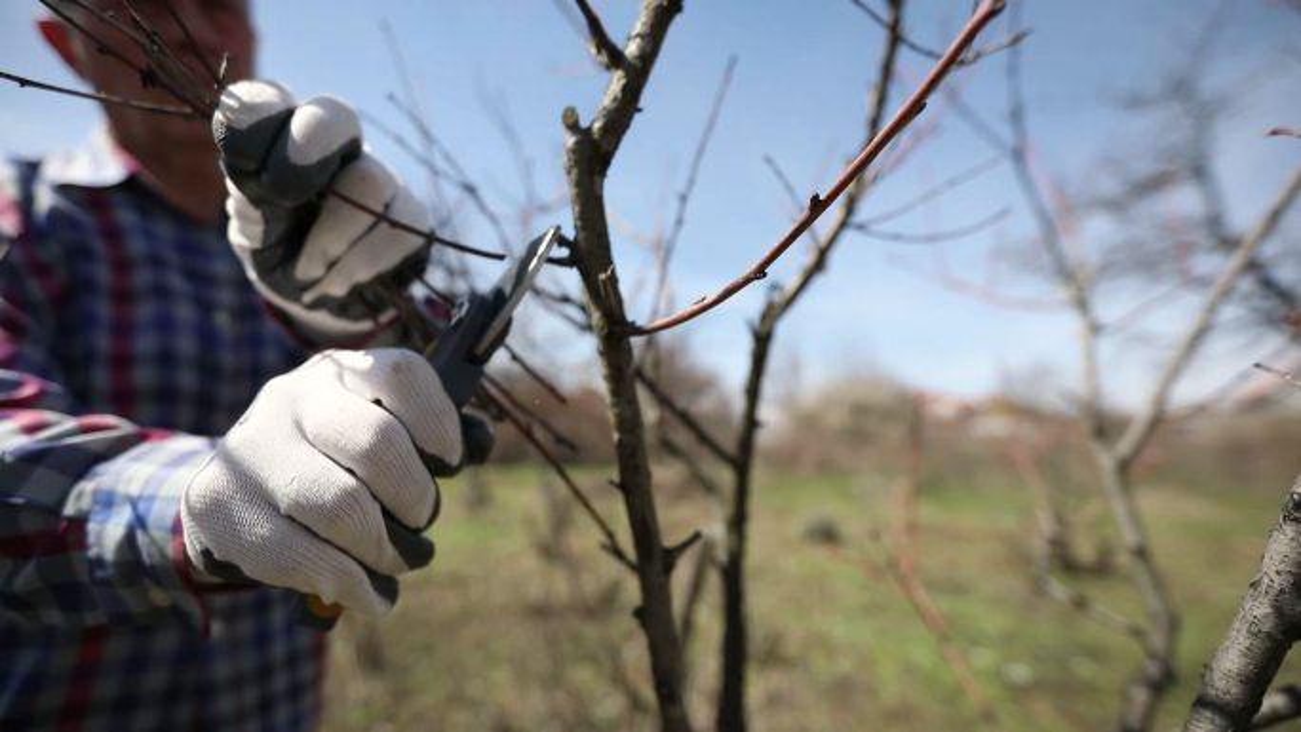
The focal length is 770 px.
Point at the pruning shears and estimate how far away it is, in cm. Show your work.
Position in the image: (466, 356)
Edge pixels: (314, 626), (554, 227)
Span in the image = √((554 − 314)² + (626 − 227)²) = 466 px
True span ≈ 20.0 cm
Depth = focal length × true span / span in the image = 770 × 20.0 / 466 = 33.0 cm
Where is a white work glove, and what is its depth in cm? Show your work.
Position in the image: (328, 480)
Edge pixels: (210, 575), (442, 385)
Span in the image = √((442 − 210)² + (575 − 385)²) = 300 px
True span ≈ 12.2 cm
Depth = focal length × true span / span in the image = 770 × 12.2 / 300 = 31.3 cm
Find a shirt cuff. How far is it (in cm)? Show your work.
Position in the image: (143, 529)
Edge pixels: (137, 616), (149, 440)
Span in the image = √((149 − 137)² + (616 − 440)²) = 176 px
True span ≈ 8.6 cm
Depth = focal length × true span / span in the image = 770 × 8.6 / 176 = 37.6 cm
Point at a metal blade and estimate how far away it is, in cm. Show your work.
Position in the image: (516, 288)
Edge pixels: (478, 358), (552, 227)
Span in the image = √((552 − 478)² + (358 − 227)²) = 150 px
True span ≈ 6.2 cm
Depth = focal length × true span / span in the image = 770 × 6.2 / 150 = 31.8 cm
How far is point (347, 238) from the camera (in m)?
0.406
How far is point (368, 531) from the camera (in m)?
0.310
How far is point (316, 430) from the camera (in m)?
0.312
